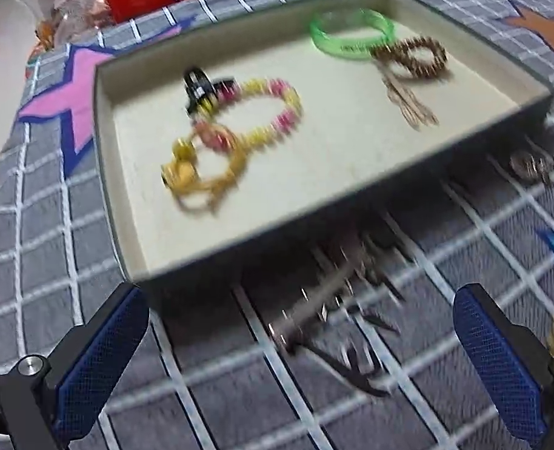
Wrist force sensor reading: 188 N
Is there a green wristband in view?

Yes, there is a green wristband in view.

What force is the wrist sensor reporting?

The wrist sensor is reporting a force of 188 N.

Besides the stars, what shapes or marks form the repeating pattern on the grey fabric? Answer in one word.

Grid

Kindly provide the distance between the spot at pixel (93, 251) and the tray @ (490, 128). (Unit: cm) Format: JSON

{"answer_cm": 23.6}

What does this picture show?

A gripper is held above a patterned grey cloth, where a blurry claw-like hair clip lies next to a shallow box holding bracelets and other small accessories.

